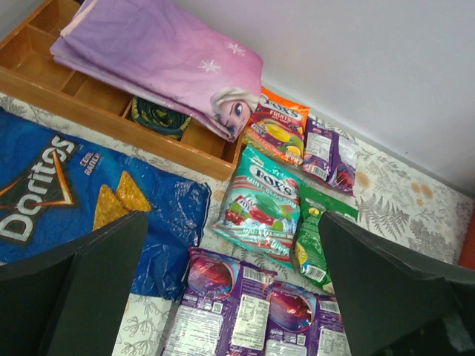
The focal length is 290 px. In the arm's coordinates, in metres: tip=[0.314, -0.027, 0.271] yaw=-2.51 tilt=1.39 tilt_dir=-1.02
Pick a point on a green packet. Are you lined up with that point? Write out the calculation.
Green packet: at (315, 203)
Going straight down, the gripper lands at: (151, 285)
Error right in the picture ≈ 0.255 m
Error up in the picture ≈ 0.148 m
Picture right, in the arm's axes = (cos(yaw), sin(yaw)) = (cos(-2.51), sin(-2.51)) = (-0.807, -0.590)
Picture up, in the arm's axes = (-sin(yaw), cos(yaw)) = (0.590, -0.807)
Move = error right · picture right + error up · picture up = 0.255 · (-0.807, -0.590) + 0.148 · (0.590, -0.807) = (-0.118, -0.270) m
Goal = tip + move = (0.314, -0.027) + (-0.118, -0.270) = (0.196, -0.297) m
Distance to move = √((-0.118)² + (-0.270)²) = 0.295 m
Lined up (within 0.02 m)? 0.295 ≥ 0.02, so no
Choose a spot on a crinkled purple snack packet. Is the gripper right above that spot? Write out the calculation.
Crinkled purple snack packet: at (304, 325)
Going straight down, the gripper lands at: (151, 285)
Error right in the picture ≈ 0.214 m
Error up in the picture ≈ -0.041 m
Picture right, in the arm's axes = (cos(yaw), sin(yaw)) = (cos(-2.51), sin(-2.51)) = (-0.807, -0.590)
Picture up, in the arm's axes = (-sin(yaw), cos(yaw)) = (0.590, -0.807)
Move = error right · picture right + error up · picture up = 0.214 · (-0.807, -0.590) + (-0.041) · (0.590, -0.807) = (-0.197, -0.093) m
Goal = tip + move = (0.314, -0.027) + (-0.197, -0.093) = (0.117, -0.120) m
Distance to move = √((-0.197)² + (-0.093)²) = 0.218 m
Lined up (within 0.02 m)? 0.218 ≥ 0.02, so no
